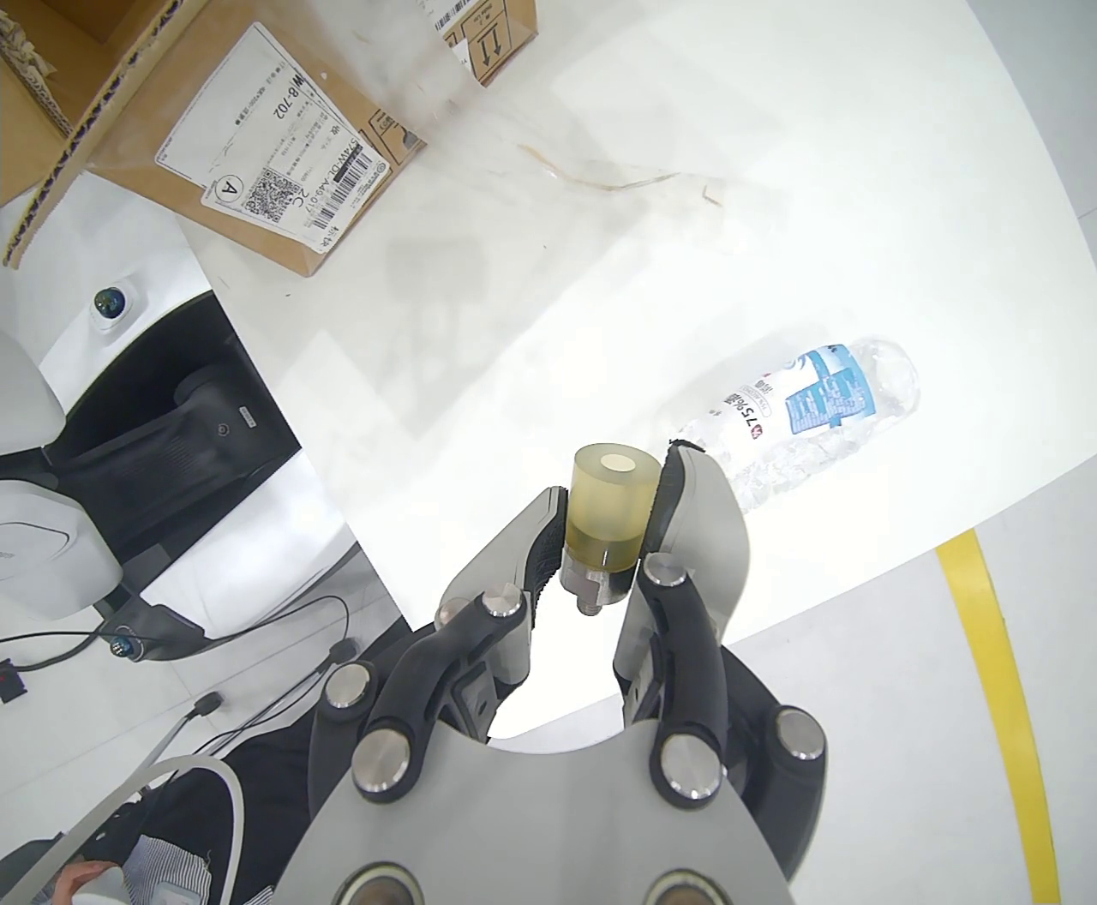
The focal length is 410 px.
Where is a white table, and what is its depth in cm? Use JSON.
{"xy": [600, 214], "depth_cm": 29.0}
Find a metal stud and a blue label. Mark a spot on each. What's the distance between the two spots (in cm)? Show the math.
Metal stud: at (602, 515), depth ~ 10.6 cm
Blue label: at (806, 421), depth ~ 24.6 cm
Difference across the image ~ 14.9 cm
Depth difference = 24.6 - 10.6 = 14.0 cm
Distance = sqrt(difference across the image**2 + depth difference**2) = sqrt(14.9**2 + 14.0**2) = 20.4 cm
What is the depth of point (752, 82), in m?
0.267
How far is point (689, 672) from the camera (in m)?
0.067
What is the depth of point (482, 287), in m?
0.304
